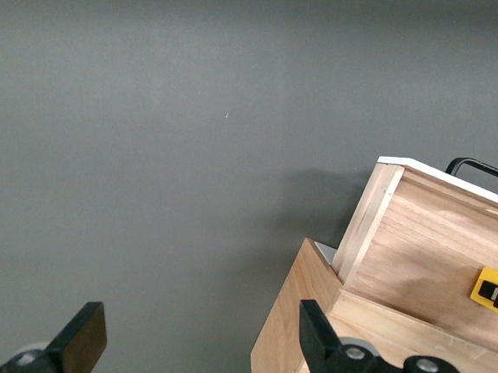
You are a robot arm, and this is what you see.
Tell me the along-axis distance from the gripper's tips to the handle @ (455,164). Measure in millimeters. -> 264 millimeters
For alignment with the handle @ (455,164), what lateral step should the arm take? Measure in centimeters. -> Right by 30.2 centimeters
